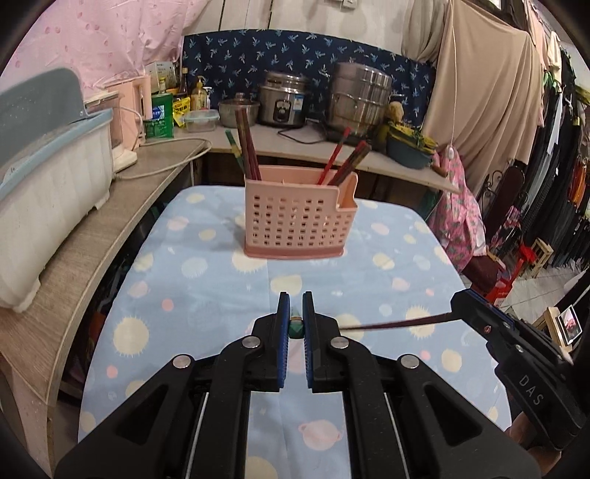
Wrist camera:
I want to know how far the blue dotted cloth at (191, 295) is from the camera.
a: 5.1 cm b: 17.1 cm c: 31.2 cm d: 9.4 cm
c
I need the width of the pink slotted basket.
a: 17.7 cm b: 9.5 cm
a
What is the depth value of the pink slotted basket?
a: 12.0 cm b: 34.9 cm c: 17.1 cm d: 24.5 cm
b
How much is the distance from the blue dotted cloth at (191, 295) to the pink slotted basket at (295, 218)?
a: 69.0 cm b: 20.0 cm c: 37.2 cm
b
